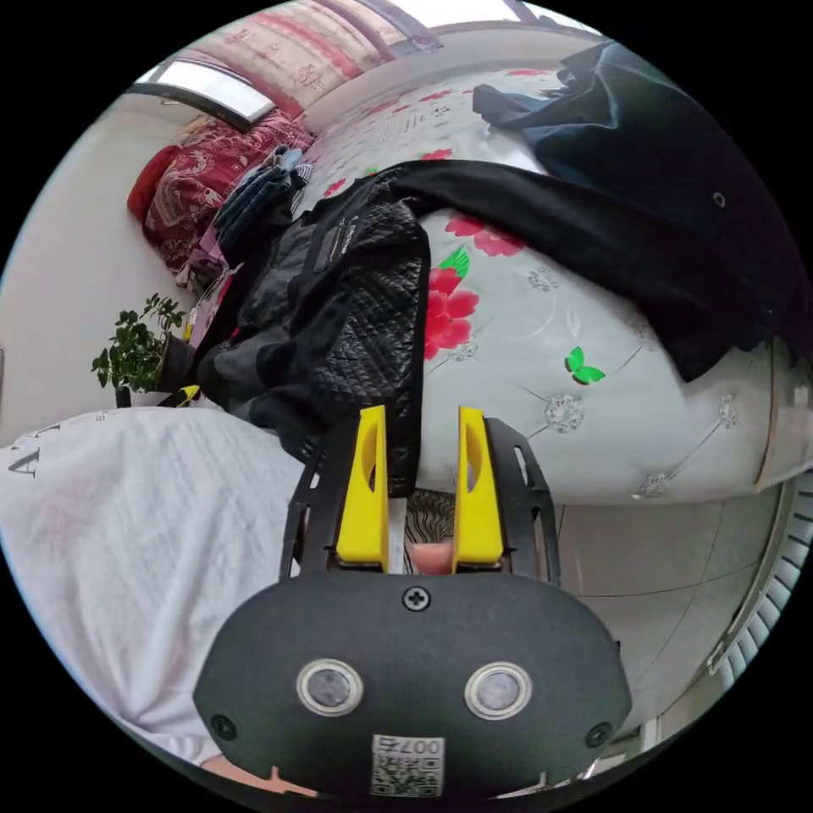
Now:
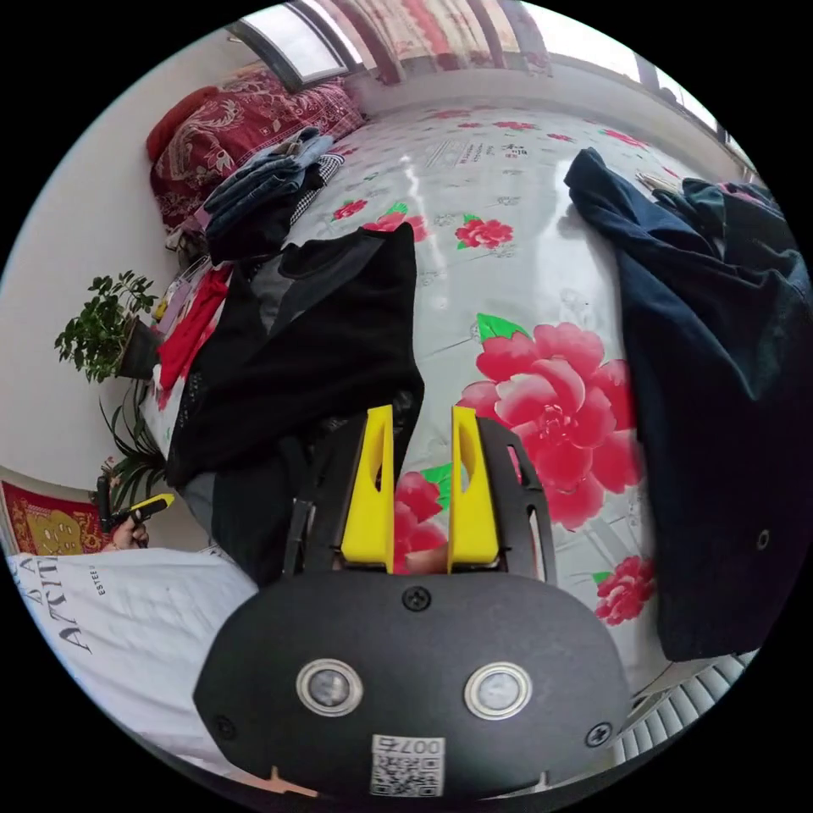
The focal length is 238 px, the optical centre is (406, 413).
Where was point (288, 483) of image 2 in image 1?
[339, 328]
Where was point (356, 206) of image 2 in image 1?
[339, 183]
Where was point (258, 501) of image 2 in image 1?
[314, 361]
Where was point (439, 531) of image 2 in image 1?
[467, 291]
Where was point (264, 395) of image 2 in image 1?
[308, 289]
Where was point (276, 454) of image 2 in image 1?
[325, 317]
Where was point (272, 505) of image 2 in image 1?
[326, 354]
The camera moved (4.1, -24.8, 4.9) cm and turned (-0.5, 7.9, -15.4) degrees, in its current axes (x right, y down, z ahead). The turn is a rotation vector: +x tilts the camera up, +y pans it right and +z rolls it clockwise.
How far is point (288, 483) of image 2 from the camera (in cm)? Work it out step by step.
In image 1: (339, 328)
Lens distortion: too large to triangulate
Depth by eye ≈ 27.4 cm
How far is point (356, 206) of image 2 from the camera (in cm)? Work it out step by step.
In image 1: (339, 183)
Lens distortion: too large to triangulate
Depth by eye ≈ 41.7 cm
